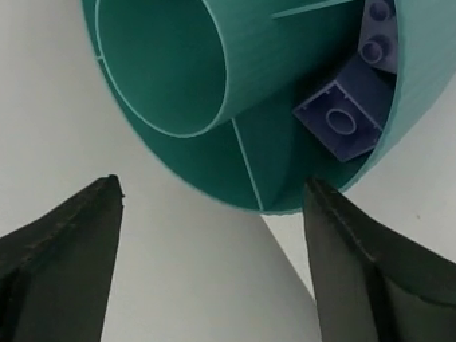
Input: Scanning the photo from its left edge to its right, does the centre come before or after the purple lego at pixel x=346, y=113?
Output: before
Input: Stitching this image onto the right end of a panorama, would the purple lego at pixel x=346, y=113 sit nearer the stitch line than the far edge?
Output: no
